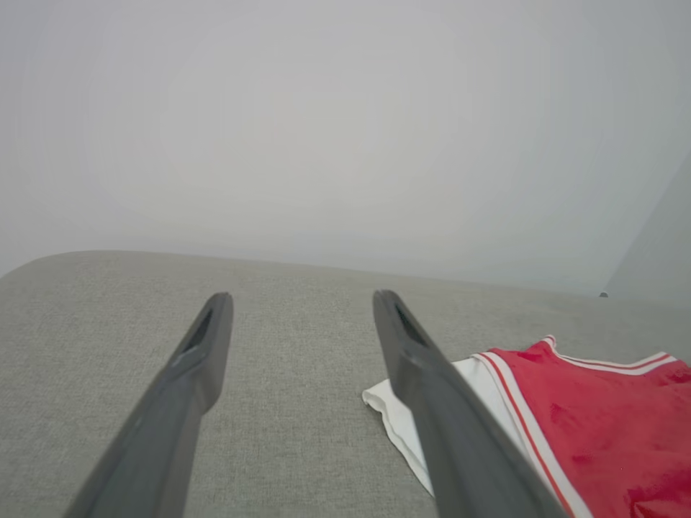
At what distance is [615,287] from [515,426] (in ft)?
2.265

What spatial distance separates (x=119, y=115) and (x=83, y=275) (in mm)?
239

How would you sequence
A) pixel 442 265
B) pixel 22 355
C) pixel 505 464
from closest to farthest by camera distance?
1. pixel 505 464
2. pixel 22 355
3. pixel 442 265

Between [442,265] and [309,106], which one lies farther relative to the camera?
[442,265]

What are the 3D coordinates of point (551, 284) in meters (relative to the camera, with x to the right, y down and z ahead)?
(0.414, 0.052, 0.765)

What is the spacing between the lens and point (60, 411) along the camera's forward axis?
8.34 inches

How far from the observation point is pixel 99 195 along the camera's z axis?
1.627 ft

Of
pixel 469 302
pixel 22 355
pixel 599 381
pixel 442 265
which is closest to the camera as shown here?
pixel 22 355

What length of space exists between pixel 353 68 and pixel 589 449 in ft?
1.549

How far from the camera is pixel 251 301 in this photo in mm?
349

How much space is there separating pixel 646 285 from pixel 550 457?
675 mm

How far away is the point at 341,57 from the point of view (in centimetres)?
46.7

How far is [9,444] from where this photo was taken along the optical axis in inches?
7.38

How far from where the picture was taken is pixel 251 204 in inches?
21.63

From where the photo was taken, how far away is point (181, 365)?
7.5cm

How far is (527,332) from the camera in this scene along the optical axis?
0.389 meters

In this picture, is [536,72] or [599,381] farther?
[536,72]

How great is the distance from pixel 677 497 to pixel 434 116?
0.478 metres

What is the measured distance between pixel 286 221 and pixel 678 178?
71.9 cm

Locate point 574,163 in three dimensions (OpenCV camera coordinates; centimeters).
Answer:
(38.1, -16.0, 62.7)

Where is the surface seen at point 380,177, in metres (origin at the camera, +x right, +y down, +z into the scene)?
(0.054, -0.129, 0.570)

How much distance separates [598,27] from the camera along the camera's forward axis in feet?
1.691

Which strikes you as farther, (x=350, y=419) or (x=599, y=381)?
(x=599, y=381)
